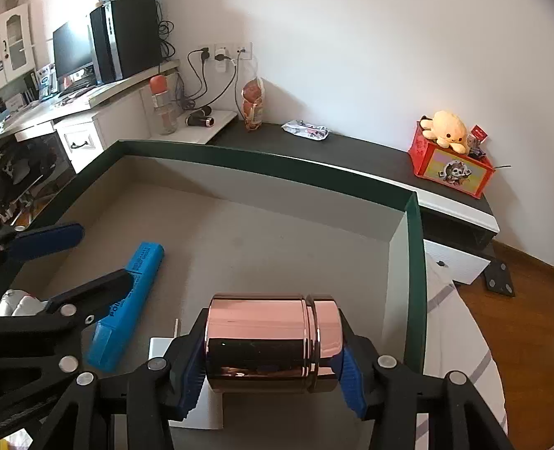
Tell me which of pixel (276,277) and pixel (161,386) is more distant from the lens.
Pixel (276,277) lies farther out.
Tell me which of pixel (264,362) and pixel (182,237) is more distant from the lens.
Pixel (182,237) lies farther out.
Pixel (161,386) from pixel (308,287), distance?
It's about 0.124 m.
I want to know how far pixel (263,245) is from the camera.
Looks like 0.196 m.
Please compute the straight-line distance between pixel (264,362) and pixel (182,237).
Just about 0.142 m.
